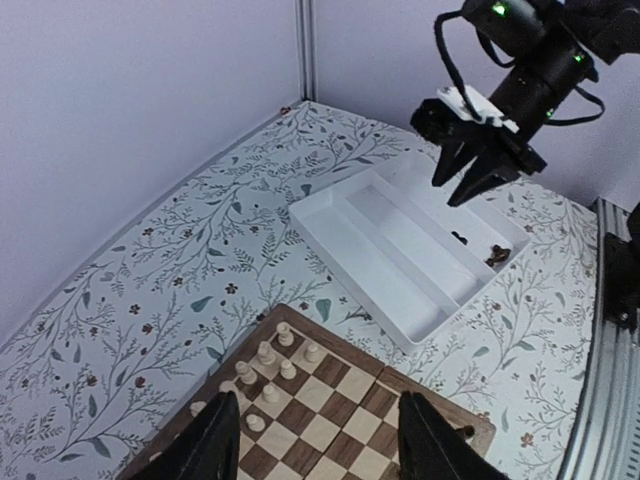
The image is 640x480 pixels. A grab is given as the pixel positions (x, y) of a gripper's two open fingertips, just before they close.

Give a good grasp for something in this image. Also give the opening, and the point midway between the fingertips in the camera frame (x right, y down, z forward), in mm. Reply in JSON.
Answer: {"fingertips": [[254, 353], [284, 363]], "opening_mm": 33, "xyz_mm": [-50, 128, 339]}

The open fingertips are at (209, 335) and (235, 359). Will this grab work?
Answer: No

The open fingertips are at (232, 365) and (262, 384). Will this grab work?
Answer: Yes

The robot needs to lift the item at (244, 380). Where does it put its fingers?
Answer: [[227, 362], [267, 387]]

